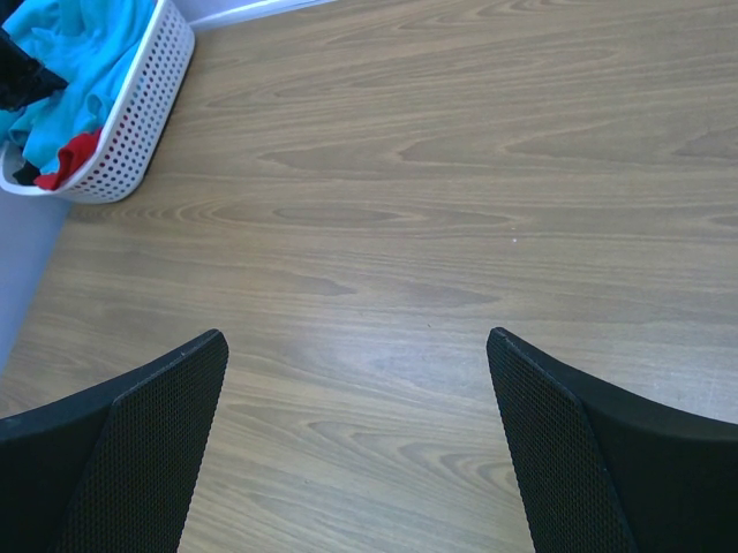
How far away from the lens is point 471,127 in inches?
17.38

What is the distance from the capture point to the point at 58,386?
577 millimetres

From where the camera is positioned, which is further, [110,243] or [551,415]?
[110,243]

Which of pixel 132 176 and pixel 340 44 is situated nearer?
pixel 340 44

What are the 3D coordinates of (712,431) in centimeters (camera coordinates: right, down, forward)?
(5.0, 2.2, 6.6)

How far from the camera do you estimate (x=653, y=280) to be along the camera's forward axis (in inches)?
13.12

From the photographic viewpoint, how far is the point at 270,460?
0.419 meters

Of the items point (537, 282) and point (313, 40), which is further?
point (313, 40)

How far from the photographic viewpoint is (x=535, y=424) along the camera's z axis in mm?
106

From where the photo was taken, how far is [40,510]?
2.66 inches

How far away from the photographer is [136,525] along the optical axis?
94 mm

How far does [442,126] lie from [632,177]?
0.600 ft

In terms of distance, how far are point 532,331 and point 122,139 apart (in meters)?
0.551

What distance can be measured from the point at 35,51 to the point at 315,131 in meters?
0.414

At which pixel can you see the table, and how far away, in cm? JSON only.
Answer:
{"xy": [461, 173], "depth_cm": 42.9}

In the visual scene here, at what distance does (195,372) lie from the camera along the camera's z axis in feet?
0.405

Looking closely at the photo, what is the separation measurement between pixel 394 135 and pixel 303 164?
4.41 inches

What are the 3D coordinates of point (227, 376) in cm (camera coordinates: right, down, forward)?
(-15.0, 10.1, 46.9)
